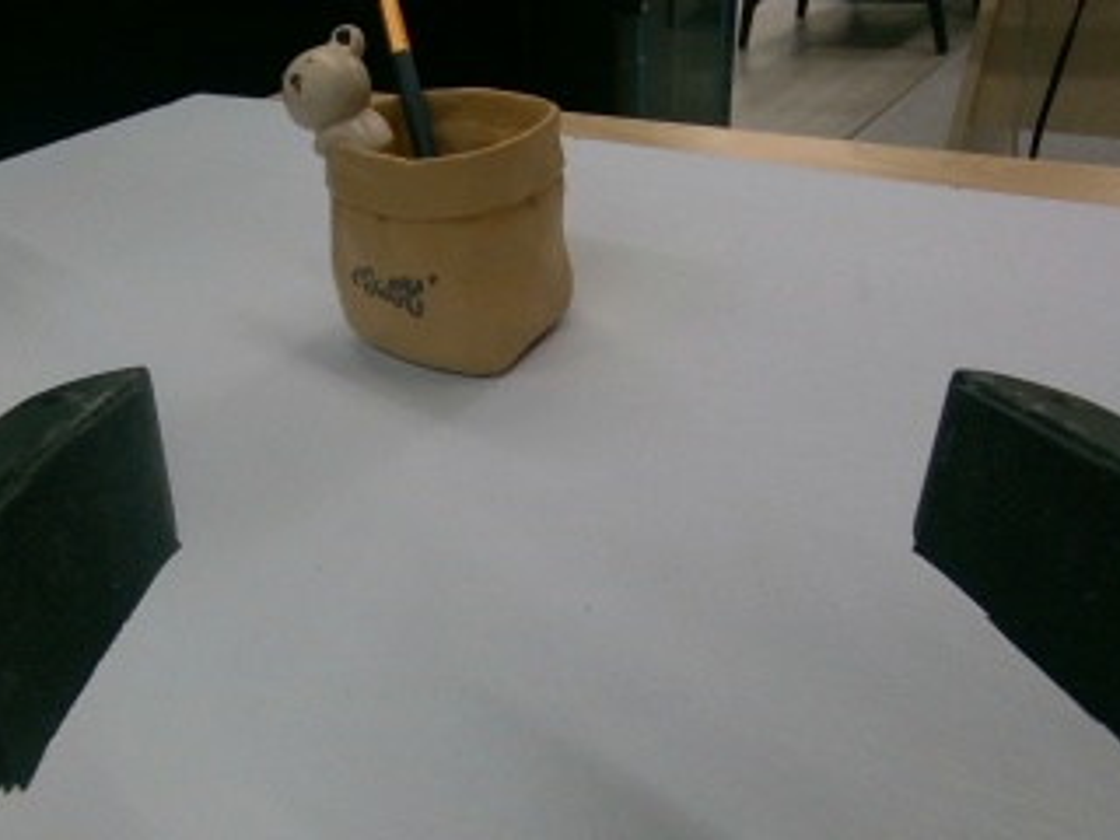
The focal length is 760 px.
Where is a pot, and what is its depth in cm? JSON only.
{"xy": [453, 225], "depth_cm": 22.6}
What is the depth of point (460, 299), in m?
0.24
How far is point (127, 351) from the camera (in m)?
0.31
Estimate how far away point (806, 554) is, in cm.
18.1
